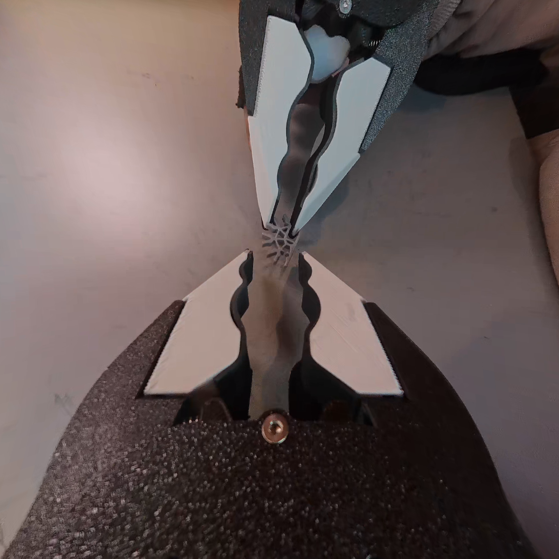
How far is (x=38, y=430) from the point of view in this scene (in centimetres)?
12.9

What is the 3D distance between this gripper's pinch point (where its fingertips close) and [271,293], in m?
0.03

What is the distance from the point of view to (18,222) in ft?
0.55

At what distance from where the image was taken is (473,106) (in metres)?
0.22

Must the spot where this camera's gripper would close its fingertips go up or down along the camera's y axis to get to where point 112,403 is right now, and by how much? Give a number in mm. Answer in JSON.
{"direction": "down", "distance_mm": 46}

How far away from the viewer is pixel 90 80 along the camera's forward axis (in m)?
0.21

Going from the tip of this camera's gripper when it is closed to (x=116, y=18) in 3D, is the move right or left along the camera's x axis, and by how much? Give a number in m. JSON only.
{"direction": "left", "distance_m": 0.167}

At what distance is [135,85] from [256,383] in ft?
0.90

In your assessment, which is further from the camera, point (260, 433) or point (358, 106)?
point (358, 106)

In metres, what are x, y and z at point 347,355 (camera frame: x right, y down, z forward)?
(0.021, 0.024, 0.073)

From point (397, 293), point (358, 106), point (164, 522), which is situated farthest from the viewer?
point (397, 293)

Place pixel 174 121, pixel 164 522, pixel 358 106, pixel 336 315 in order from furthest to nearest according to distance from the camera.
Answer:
pixel 174 121 > pixel 358 106 > pixel 336 315 > pixel 164 522

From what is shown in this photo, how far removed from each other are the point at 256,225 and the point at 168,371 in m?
0.13

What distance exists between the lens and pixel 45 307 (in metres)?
0.15

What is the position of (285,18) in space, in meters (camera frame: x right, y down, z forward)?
(0.003, -0.123, 0.110)

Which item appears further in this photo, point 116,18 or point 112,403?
point 116,18

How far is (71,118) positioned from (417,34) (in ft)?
0.84

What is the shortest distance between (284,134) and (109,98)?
7.38 inches

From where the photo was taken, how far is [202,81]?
0.716ft

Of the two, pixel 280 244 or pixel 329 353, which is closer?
pixel 329 353

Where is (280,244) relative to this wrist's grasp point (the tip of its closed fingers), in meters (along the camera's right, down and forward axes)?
(0.001, -0.010, 0.014)

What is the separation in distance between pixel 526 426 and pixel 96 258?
292 millimetres

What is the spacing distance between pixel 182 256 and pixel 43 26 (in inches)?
11.50

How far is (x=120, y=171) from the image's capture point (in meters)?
0.18

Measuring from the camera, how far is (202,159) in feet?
0.63

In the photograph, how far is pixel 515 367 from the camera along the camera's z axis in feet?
0.49

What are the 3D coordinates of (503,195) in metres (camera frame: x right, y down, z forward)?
(0.184, -0.069, 0.193)
